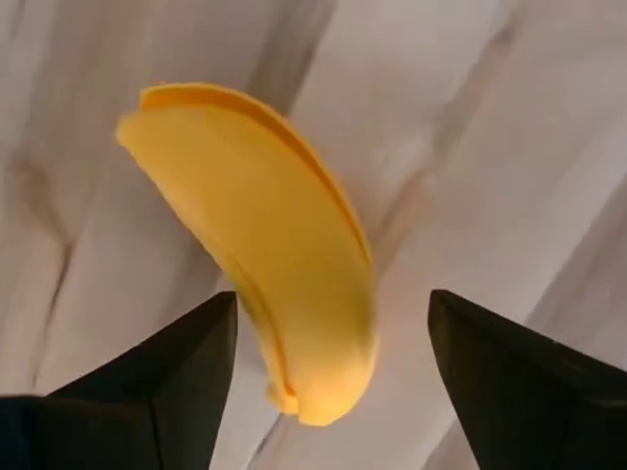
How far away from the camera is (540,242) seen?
120 mm

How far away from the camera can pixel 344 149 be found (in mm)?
115

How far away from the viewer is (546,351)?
72 millimetres

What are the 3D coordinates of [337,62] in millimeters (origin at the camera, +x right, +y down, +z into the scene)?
(6, -45, 109)

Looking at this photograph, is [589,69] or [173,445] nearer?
[173,445]

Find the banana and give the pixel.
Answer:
[265, 248]

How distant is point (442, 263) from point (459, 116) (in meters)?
0.041

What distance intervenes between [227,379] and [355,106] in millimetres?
75

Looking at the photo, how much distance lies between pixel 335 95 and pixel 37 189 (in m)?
0.091

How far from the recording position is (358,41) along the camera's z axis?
0.352 ft

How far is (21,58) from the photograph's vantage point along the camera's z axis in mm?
111

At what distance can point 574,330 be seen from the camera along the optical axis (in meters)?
0.128

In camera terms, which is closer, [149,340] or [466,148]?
[149,340]

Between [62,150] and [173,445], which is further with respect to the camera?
[62,150]

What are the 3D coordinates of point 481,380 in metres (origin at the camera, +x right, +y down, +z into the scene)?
(0.032, 0.028, 0.081)

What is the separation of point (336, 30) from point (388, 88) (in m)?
0.020

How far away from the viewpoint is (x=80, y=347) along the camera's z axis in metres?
0.136

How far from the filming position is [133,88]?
112 mm
